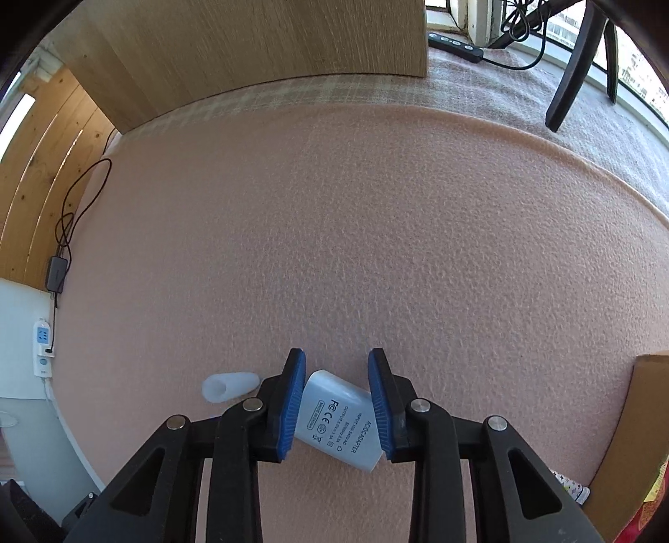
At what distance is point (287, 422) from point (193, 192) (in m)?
0.204

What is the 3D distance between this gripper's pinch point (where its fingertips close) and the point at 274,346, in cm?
3.9

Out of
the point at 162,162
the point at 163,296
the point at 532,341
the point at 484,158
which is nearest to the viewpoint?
the point at 532,341

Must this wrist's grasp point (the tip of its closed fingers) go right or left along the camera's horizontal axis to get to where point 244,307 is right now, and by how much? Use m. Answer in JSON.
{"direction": "left", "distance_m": 0.057}

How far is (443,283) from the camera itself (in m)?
0.125

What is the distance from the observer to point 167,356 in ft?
0.544

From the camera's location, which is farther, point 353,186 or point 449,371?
point 353,186

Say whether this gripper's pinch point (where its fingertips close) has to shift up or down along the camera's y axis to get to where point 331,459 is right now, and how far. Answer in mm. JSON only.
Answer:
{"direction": "down", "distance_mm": 58}

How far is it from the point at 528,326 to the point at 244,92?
327 mm

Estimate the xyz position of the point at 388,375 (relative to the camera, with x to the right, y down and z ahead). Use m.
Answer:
(0.020, 0.032, 0.094)

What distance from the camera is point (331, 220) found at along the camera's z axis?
0.486 feet

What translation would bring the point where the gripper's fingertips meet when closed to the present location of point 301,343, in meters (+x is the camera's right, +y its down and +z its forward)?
(-0.020, -0.008, 0.011)

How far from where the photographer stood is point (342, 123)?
161mm

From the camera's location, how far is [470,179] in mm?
130

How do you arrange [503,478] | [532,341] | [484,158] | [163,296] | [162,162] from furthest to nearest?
[162,162] > [163,296] > [484,158] > [532,341] > [503,478]

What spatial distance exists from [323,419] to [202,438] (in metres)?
0.057

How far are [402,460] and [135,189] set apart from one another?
1.188 ft

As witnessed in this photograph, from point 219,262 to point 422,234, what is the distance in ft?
0.434

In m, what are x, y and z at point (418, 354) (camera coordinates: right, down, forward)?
(0.042, 0.032, 0.123)

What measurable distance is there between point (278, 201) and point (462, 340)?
0.139 m

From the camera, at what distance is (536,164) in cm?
11.9

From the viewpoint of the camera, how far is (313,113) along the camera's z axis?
0.555 feet

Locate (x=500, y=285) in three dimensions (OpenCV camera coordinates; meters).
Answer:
(0.087, -0.002, 0.117)

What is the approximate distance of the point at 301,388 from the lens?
108mm

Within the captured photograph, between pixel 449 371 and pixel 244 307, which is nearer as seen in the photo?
pixel 449 371

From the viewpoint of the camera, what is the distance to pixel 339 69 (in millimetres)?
170
